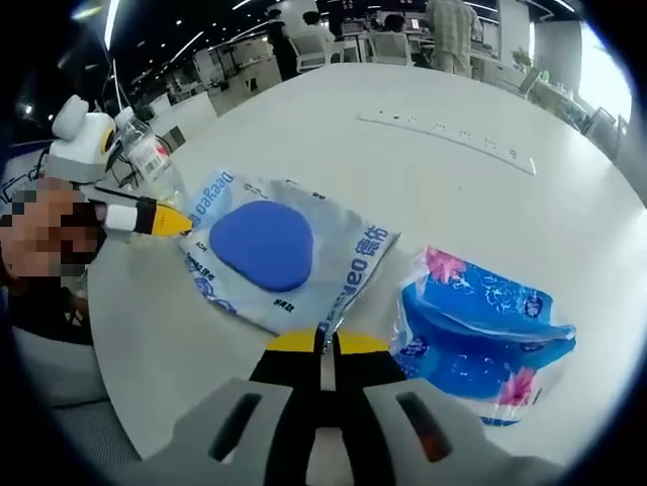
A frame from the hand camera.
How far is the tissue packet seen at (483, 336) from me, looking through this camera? About 8.0 centimeters
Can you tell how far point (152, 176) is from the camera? About 22.3 centimeters
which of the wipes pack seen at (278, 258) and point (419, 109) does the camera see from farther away Point (419, 109)
